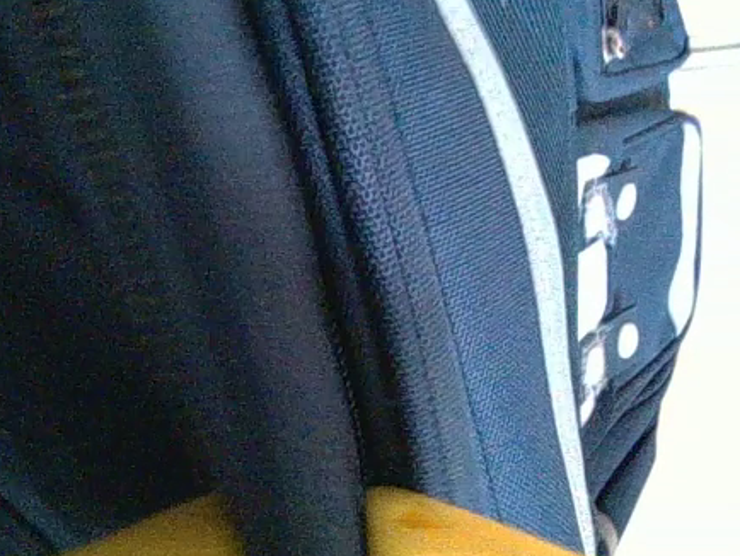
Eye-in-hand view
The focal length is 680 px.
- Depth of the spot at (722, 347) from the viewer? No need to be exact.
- 70 centimetres
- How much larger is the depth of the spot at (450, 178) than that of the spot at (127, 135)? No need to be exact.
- 3 centimetres
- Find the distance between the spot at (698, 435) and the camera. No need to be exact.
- 69 centimetres
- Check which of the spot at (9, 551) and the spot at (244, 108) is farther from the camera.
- The spot at (9, 551)
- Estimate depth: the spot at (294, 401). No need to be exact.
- 7 centimetres
